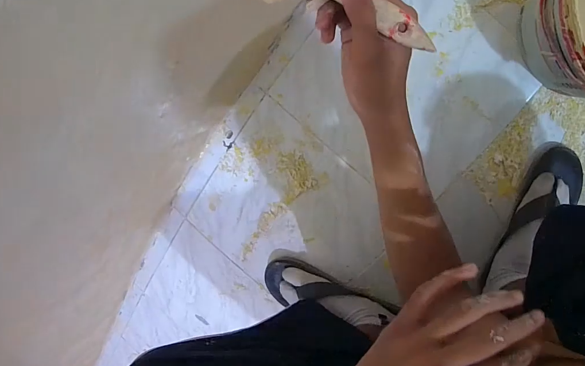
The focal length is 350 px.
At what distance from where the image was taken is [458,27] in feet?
1.311

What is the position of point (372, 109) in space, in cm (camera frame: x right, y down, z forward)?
(6.7, -6.2, 28.8)

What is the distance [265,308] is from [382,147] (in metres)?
0.479

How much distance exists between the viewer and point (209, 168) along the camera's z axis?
23.96 inches

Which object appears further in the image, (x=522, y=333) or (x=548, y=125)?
(x=548, y=125)

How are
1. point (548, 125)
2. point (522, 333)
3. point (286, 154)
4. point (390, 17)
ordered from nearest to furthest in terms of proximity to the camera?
point (522, 333), point (390, 17), point (548, 125), point (286, 154)

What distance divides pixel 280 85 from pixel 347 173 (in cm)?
16.8

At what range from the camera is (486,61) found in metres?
0.402

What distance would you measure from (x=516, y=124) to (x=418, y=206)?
0.772 feet

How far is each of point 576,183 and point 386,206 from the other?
33.0 cm

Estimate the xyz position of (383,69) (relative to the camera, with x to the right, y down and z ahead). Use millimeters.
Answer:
(69, -87, 256)

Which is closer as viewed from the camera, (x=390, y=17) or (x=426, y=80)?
(x=390, y=17)

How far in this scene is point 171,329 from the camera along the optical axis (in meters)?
0.816

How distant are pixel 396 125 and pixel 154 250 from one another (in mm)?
627

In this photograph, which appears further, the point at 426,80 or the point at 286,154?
the point at 286,154

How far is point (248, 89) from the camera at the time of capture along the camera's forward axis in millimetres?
535

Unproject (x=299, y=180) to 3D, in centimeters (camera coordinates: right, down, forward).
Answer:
(1.1, -0.4, 55.3)

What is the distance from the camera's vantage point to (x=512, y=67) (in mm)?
391

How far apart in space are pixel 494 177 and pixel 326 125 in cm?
25.8

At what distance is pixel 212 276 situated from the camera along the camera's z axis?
69.2 centimetres

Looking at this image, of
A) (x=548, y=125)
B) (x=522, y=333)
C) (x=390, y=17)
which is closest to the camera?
(x=522, y=333)

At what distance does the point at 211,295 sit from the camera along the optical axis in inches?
28.09

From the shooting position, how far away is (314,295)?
0.553 metres
